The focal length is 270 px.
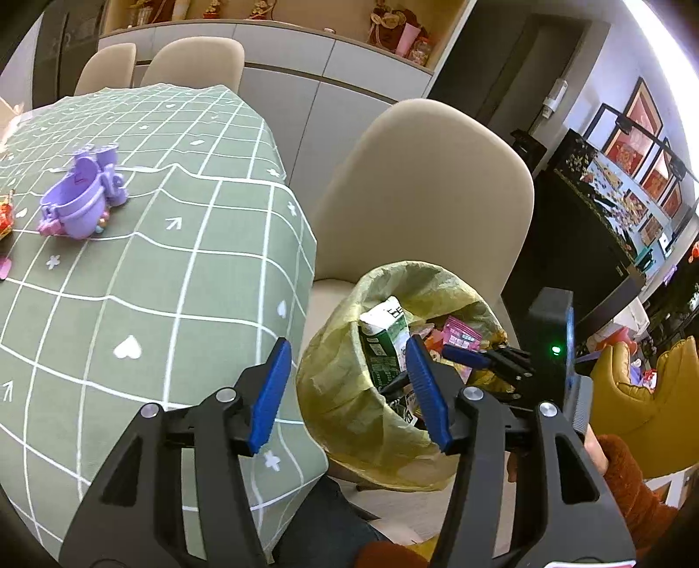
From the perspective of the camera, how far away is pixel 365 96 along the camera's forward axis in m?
0.916

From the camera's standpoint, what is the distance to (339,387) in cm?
22.0

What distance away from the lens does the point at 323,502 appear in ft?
0.860

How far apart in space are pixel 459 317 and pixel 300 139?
1.042m

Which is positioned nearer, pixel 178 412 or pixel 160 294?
pixel 178 412

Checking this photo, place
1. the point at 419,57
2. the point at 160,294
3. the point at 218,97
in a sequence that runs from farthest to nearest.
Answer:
the point at 419,57, the point at 218,97, the point at 160,294

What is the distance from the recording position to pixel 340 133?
1040 millimetres

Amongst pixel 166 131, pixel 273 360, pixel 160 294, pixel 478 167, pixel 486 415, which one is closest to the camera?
pixel 486 415

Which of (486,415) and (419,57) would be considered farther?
(419,57)

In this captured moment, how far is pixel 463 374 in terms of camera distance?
0.274 m

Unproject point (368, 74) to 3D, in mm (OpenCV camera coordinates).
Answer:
(88, -815, 846)

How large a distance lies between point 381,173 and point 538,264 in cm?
154.0

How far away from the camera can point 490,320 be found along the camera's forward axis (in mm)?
309

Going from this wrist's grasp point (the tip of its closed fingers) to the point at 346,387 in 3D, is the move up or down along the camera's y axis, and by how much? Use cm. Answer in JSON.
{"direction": "down", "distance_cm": 5.8}

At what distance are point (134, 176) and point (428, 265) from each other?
337 millimetres

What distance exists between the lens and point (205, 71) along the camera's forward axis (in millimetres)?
566

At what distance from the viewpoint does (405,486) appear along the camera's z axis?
21.9 cm

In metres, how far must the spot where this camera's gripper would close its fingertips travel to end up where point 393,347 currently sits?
0.141

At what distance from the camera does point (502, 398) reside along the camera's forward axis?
17.3 centimetres

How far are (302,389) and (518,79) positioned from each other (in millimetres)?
3075

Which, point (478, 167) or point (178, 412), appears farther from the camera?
point (478, 167)

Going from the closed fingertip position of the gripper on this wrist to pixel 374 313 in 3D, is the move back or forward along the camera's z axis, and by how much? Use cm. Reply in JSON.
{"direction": "forward", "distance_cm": 14.2}

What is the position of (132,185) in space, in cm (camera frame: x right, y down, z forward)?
(-18.6, -8.1, 16.7)

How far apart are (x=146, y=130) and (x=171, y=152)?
96 mm

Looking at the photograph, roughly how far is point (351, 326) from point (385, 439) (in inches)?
4.07

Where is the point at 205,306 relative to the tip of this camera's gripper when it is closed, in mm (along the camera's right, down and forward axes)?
(-79, -19, 5)

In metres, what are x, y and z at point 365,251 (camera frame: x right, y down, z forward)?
(0.037, -0.056, 0.541)
